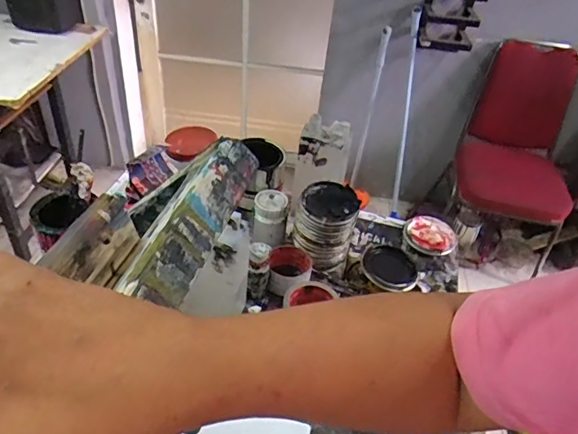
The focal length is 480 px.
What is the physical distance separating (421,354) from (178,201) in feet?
0.634

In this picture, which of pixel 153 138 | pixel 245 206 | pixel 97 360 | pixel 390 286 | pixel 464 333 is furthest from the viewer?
pixel 153 138

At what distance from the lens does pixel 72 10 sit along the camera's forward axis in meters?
1.979

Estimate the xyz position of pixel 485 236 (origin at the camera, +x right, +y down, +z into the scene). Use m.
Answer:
(0.841, 0.082, 2.074)

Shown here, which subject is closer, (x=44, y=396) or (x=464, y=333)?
(x=44, y=396)

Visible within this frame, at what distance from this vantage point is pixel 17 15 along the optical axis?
1.914 m

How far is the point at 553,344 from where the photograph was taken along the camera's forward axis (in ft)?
0.911

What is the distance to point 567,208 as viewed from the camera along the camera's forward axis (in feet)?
5.728

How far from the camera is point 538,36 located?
1.717m

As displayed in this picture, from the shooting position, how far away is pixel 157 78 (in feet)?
7.959

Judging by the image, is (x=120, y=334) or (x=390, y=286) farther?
(x=390, y=286)

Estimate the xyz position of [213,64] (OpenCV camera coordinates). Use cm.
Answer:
(-37.5, -75.5, 234.1)

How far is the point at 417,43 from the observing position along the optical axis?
1919 mm

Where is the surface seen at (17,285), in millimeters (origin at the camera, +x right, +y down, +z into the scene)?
(-122, 31, 211)

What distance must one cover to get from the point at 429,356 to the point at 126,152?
2440 mm

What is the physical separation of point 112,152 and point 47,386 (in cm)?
250.2

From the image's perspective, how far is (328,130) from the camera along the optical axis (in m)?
0.904

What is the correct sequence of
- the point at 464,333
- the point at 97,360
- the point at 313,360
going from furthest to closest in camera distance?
the point at 464,333 > the point at 313,360 > the point at 97,360

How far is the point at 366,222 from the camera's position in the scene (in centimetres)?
100.6

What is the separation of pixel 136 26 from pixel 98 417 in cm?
233.5

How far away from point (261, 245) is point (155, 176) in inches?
9.02

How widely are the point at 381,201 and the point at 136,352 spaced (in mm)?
2298

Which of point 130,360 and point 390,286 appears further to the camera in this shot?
point 390,286
